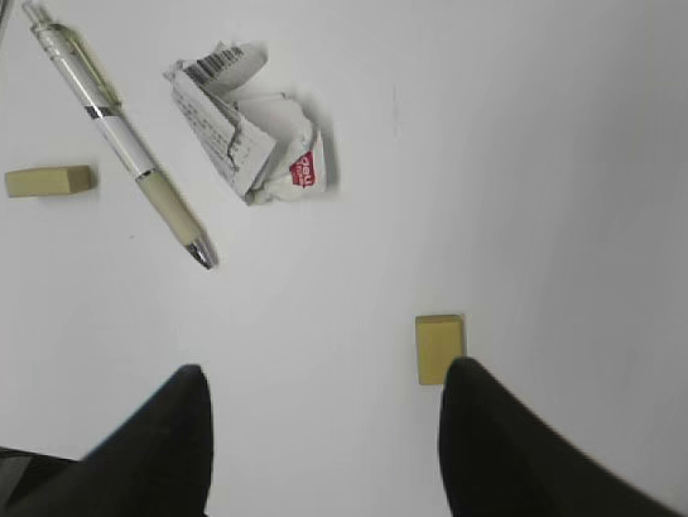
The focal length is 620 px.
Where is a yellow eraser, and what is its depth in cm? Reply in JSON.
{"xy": [438, 334], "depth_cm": 29.6}
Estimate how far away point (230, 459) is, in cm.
34.0
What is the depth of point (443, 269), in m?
0.30
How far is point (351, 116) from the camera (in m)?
0.29
